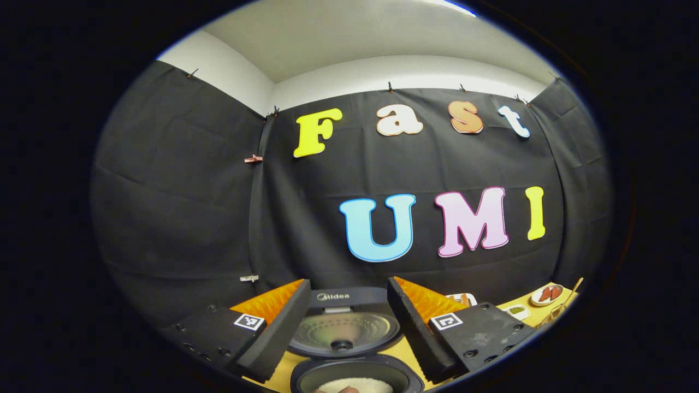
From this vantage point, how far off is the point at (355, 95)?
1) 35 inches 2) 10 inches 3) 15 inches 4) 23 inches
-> 1
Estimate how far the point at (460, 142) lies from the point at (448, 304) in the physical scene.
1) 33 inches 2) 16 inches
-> 1
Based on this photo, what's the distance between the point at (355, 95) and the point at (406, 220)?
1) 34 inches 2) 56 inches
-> 1
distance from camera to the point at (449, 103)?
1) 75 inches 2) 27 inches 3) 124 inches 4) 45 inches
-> 2
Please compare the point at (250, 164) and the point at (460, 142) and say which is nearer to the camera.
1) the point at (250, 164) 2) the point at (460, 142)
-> 2
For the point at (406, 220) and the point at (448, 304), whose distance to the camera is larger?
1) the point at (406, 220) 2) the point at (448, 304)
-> 1
